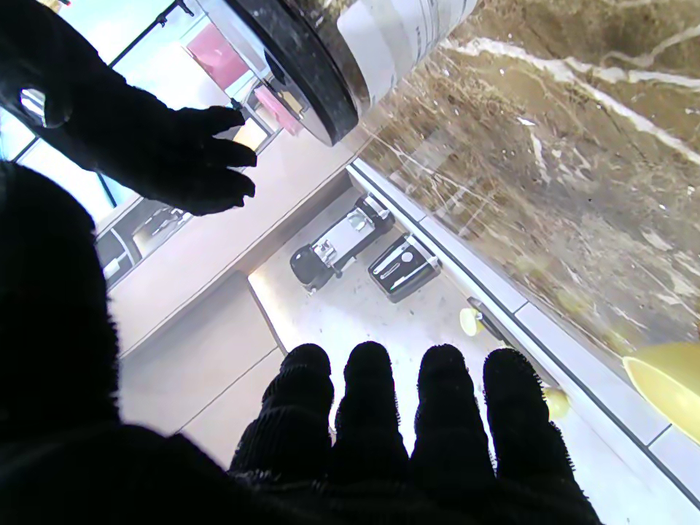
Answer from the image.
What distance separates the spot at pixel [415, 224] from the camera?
It's about 0.762 m away.
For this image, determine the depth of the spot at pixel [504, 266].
That's 0.483 m.
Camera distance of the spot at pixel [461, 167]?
The camera is 0.348 m from the spot at pixel [461, 167].
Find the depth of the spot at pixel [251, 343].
The camera is 0.793 m from the spot at pixel [251, 343].
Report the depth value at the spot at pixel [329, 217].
0.853 m from the camera.
